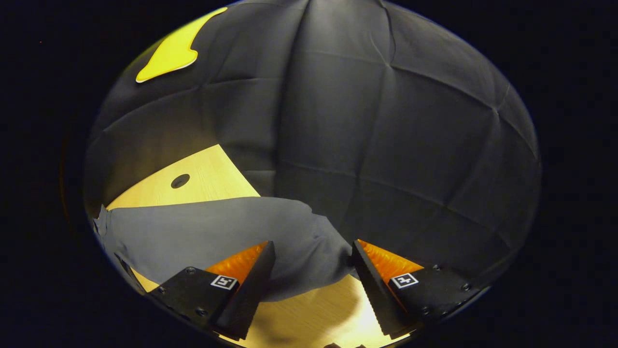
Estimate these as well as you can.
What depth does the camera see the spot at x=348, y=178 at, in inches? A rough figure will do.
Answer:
~18 in
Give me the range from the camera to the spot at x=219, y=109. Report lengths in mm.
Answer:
~345 mm
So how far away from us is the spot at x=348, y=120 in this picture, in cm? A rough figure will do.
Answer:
~37 cm
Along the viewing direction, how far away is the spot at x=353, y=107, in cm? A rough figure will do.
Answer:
~35 cm
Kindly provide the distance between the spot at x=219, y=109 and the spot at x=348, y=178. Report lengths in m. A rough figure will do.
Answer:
~0.45 m
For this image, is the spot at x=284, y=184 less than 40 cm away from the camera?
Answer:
no
